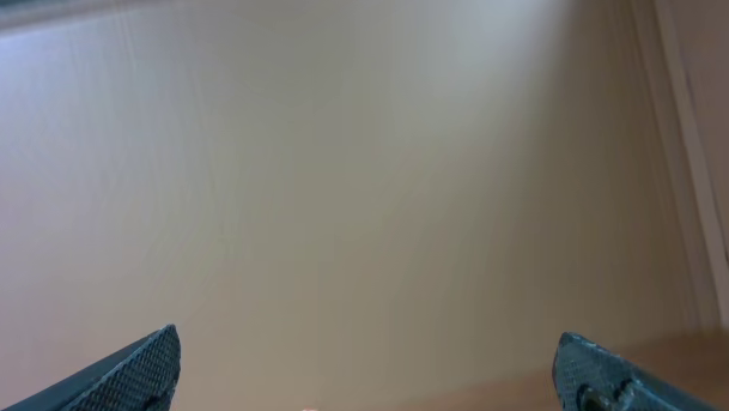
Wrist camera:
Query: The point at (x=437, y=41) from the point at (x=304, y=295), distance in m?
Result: 0.467 m
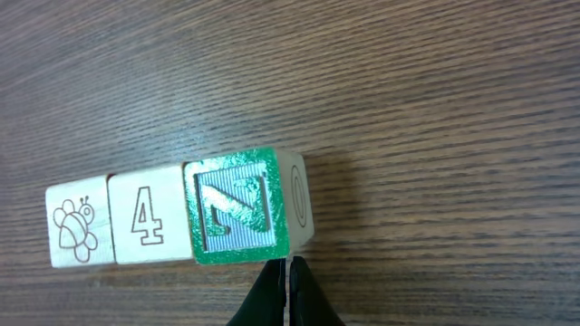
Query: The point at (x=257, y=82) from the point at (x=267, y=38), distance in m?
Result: 0.018 m
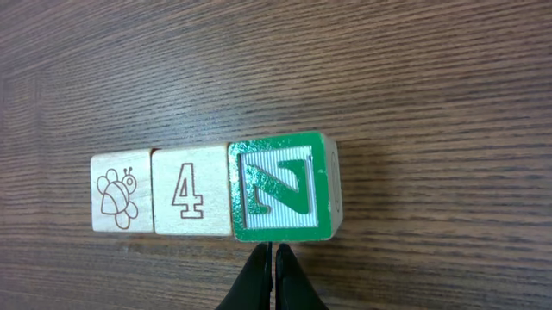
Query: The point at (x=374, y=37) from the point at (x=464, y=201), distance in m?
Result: 0.065 m
